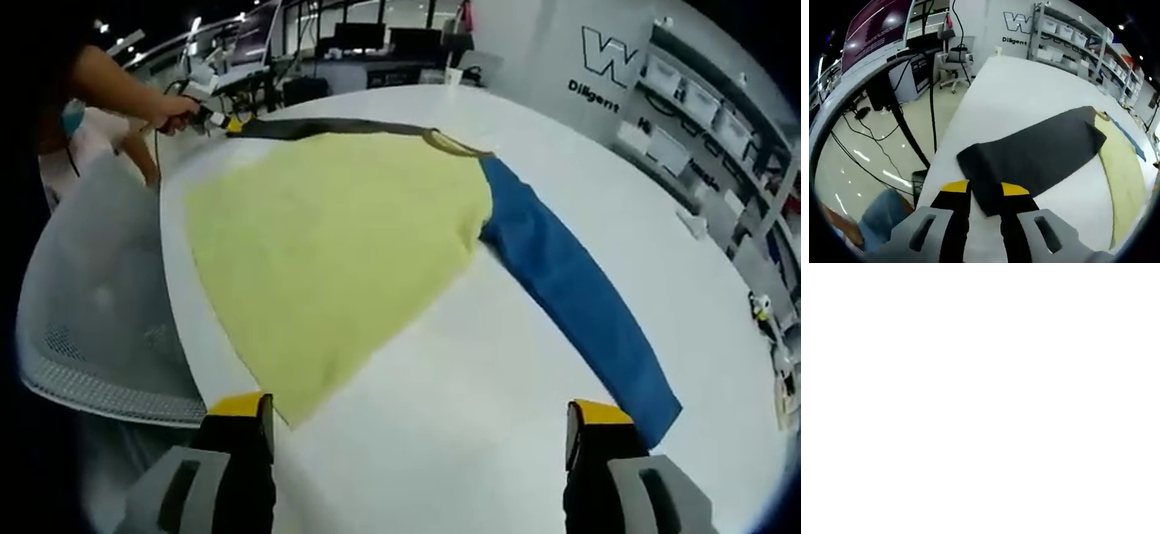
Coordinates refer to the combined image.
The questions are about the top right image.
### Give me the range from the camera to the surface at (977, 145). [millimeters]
I'd say 164 millimeters.

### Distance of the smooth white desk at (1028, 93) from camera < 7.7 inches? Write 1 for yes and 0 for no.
0

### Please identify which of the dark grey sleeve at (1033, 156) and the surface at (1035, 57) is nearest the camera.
The dark grey sleeve at (1033, 156).

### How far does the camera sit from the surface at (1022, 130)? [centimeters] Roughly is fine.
20 centimeters from the camera.

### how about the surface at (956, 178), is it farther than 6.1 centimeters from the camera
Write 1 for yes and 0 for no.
1

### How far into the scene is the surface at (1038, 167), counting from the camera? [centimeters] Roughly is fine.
15 centimeters.

